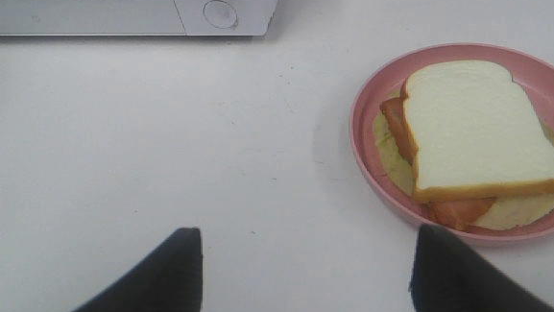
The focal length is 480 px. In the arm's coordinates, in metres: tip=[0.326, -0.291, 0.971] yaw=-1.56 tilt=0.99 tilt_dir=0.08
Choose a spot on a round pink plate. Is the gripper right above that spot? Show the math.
Round pink plate: pixel (376, 165)
Going straight down, the gripper lands: below the picture
Error right in the picture ≈ 0.042 m
Error up in the picture ≈ 0.172 m
Picture right, in the arm's axes = (cos(yaw), sin(yaw)) = (cos(-1.56), sin(-1.56)) = (0.011, -1.000)
Picture up, in the arm's axes = (-sin(yaw), cos(yaw)) = (1.000, 0.011)
Move = error right · picture right + error up · picture up = 0.042 · (0.011, -1.000) + 0.172 · (1.000, 0.011) = (0.172, -0.040) m
Goal = tip + move = (0.326, -0.291) + (0.172, -0.040) = (0.498, -0.331) m
Length of the move = √(0.172² + (-0.040)²) = 0.177 m
Lined up (within 0.02 m)? 0.177 ≥ 0.02, so no
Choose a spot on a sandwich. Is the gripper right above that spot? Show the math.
Sandwich: pixel (481, 131)
Going straight down, the gripper lands: below the picture
Error right in the picture ≈ 0.122 m
Error up in the picture ≈ 0.177 m
Picture right, in the arm's axes = (cos(yaw), sin(yaw)) = (cos(-1.56), sin(-1.56)) = (0.011, -1.000)
Picture up, in the arm's axes = (-sin(yaw), cos(yaw)) = (1.000, 0.011)
Move = error right · picture right + error up · picture up = 0.122 · (0.011, -1.000) + 0.177 · (1.000, 0.011) = (0.178, -0.120) m
Goal = tip + move = (0.326, -0.291) + (0.178, -0.120) = (0.504, -0.411) m
Length of the move = √(0.178² + (-0.120)²) = 0.215 m
Lined up (within 0.02 m)? 0.215 ≥ 0.02, so no
